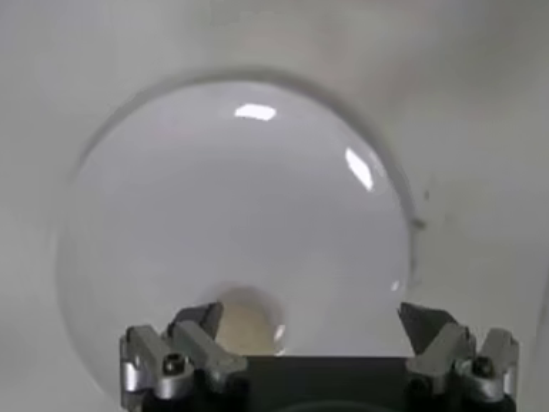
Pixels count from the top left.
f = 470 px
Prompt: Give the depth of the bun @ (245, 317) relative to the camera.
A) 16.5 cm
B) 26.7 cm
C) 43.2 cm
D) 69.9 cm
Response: C)

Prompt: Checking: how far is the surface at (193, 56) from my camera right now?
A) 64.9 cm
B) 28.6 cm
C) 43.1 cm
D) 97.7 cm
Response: C)

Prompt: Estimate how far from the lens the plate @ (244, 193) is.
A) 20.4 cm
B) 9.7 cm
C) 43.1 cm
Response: C)

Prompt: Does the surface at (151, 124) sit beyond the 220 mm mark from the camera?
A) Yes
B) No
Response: A)

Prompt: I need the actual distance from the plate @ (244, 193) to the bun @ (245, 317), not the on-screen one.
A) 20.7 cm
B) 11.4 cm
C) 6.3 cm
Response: B)

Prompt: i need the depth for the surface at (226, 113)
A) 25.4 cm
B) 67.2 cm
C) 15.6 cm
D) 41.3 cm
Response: D)

